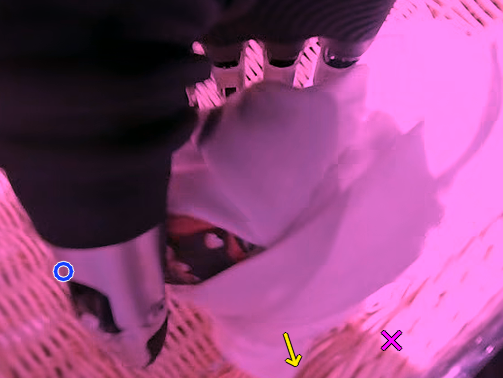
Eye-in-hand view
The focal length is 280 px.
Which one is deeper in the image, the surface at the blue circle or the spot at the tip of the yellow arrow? spot at the tip of the yellow arrow
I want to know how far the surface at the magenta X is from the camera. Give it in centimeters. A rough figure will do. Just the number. 15
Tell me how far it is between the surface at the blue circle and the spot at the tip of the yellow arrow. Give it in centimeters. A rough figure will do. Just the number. 13
